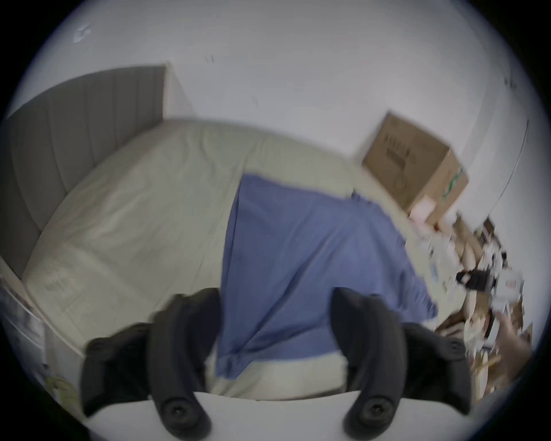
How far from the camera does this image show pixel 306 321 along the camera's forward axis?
24.4 centimetres

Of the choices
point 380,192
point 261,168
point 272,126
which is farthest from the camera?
point 272,126

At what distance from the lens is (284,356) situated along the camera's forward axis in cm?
19.3

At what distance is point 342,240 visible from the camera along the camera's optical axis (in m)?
0.420

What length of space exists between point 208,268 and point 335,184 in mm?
599

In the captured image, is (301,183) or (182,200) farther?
(301,183)

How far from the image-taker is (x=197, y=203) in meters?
0.357

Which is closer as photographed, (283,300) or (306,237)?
(283,300)

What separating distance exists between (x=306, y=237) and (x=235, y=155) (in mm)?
421

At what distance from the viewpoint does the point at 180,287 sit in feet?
0.733

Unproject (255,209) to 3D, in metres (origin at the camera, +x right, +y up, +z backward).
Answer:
(-0.050, 0.028, -0.399)

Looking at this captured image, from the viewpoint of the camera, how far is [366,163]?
112.8 cm

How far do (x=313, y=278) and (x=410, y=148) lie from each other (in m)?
1.038

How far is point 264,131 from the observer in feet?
3.091

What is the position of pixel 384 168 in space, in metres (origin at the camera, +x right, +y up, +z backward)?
(0.766, 0.372, -0.947)

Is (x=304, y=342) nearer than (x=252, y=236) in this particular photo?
Yes

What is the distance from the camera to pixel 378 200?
2.421 feet

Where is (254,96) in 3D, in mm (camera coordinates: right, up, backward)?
(-126, 759, -798)

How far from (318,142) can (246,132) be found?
1.709 ft

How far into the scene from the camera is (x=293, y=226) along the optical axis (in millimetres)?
399

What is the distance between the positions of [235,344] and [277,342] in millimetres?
64

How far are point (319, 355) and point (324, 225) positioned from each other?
321mm

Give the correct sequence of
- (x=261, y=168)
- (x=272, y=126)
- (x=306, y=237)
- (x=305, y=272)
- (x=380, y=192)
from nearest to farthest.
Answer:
(x=305, y=272), (x=306, y=237), (x=261, y=168), (x=380, y=192), (x=272, y=126)
